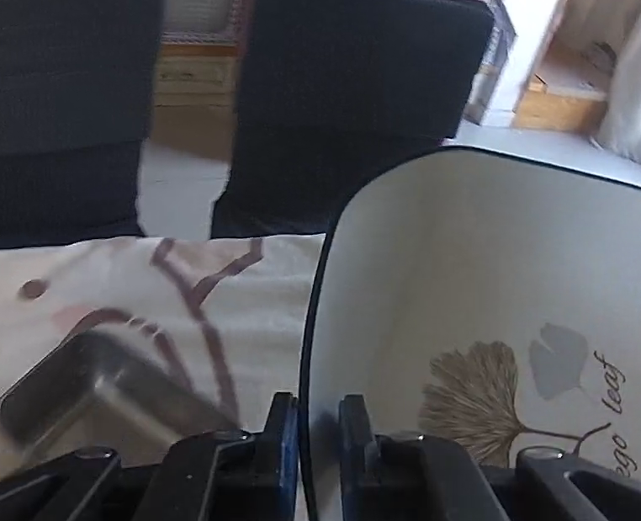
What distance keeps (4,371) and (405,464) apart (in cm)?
39.3

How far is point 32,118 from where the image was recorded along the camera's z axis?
0.777 m

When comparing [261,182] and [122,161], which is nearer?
[122,161]

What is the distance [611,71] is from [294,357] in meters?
2.789

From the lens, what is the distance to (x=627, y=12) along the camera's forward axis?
2559 millimetres

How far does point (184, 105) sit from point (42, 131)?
4.236 feet

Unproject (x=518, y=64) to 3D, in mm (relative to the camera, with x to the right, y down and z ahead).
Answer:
(779, -771, 2302)

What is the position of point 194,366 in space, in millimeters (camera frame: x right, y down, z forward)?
(-92, 78, 450)

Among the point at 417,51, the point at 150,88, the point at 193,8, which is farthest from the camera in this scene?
the point at 193,8

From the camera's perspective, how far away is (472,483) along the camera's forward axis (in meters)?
0.082

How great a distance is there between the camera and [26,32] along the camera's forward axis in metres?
0.692

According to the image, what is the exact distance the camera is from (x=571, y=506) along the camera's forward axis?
0.238 ft

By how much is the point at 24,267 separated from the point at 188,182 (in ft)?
4.362

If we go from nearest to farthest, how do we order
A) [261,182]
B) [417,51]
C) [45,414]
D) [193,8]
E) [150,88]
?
[45,414]
[150,88]
[417,51]
[261,182]
[193,8]

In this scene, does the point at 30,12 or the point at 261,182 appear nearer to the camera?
the point at 30,12

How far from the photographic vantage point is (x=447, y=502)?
0.250 ft

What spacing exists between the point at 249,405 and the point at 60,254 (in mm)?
207

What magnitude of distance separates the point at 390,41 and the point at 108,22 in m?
0.426

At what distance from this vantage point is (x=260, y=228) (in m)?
1.114

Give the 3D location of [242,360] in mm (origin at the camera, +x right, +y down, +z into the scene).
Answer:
(-58, 75, 463)

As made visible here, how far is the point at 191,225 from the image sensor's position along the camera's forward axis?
1.658 meters

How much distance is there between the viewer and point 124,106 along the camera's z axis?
83.4cm

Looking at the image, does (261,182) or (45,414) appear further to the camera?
(261,182)
